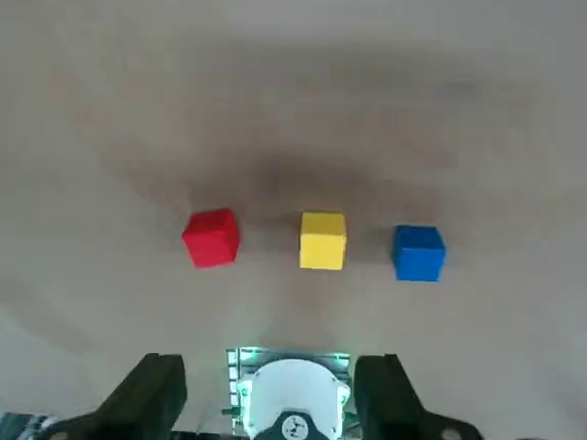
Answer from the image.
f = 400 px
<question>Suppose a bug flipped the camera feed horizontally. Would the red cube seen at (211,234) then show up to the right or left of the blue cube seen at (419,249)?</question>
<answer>right</answer>
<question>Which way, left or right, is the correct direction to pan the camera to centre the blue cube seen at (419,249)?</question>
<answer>right</answer>
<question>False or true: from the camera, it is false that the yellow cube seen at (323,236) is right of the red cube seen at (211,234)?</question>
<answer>false</answer>
